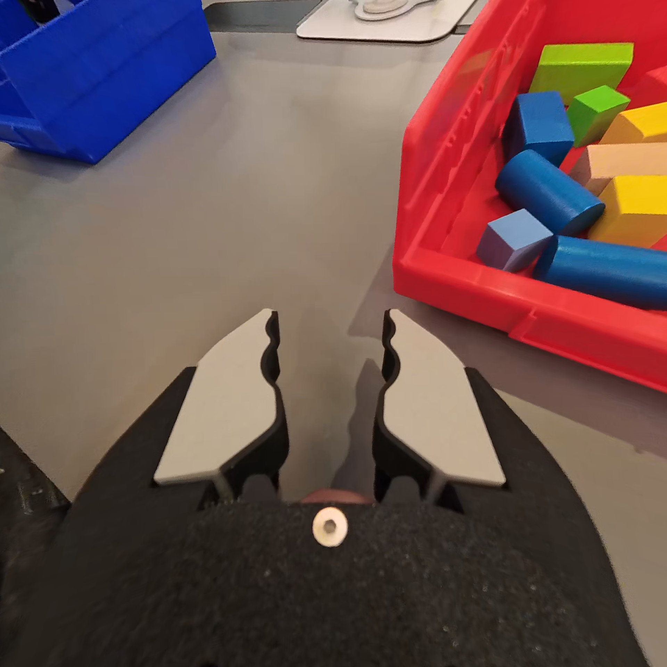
The camera is separated from point (185, 96) by three hundred eighty-three millimetres.
Looking at point (175, 325) and point (24, 231), the camera sits closer to point (175, 325).
Point (226, 104) sits three hundred fifty-five millimetres from the camera.
